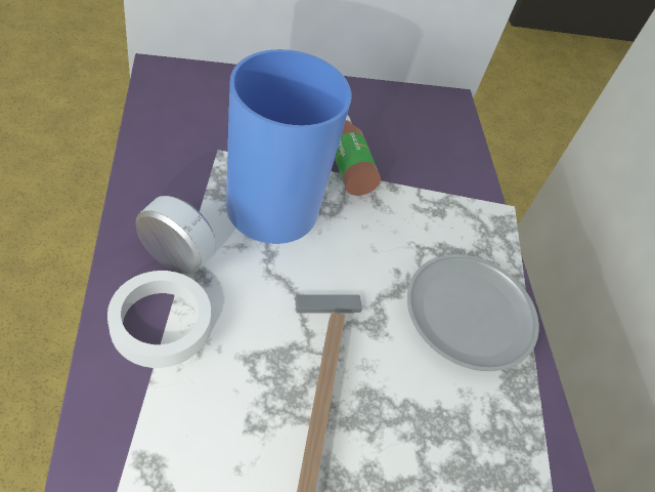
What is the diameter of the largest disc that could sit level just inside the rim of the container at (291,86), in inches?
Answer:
5
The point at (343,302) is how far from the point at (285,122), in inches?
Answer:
9
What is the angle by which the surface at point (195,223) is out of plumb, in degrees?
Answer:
55
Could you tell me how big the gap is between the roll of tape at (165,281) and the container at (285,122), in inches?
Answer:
4
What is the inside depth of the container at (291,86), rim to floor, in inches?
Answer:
7
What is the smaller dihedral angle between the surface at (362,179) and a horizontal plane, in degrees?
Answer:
90
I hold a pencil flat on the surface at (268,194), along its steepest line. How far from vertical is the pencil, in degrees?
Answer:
2
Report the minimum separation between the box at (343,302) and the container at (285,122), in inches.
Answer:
3
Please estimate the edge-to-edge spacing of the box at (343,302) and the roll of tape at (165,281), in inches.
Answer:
4
